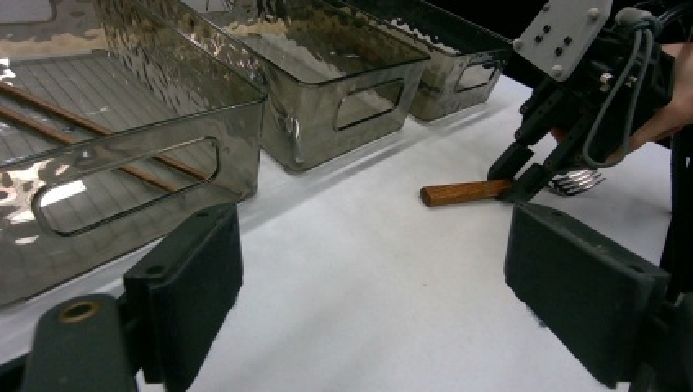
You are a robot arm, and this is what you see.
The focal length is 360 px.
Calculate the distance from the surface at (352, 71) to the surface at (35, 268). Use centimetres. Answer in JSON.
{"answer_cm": 32.1}

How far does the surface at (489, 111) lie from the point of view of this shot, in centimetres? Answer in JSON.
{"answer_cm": 44.8}

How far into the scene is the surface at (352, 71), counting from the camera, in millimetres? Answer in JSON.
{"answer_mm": 388}

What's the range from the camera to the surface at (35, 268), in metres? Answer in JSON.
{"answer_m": 0.158}

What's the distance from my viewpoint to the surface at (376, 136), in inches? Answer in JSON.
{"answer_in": 13.0}

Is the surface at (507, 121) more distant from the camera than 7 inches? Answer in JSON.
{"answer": true}

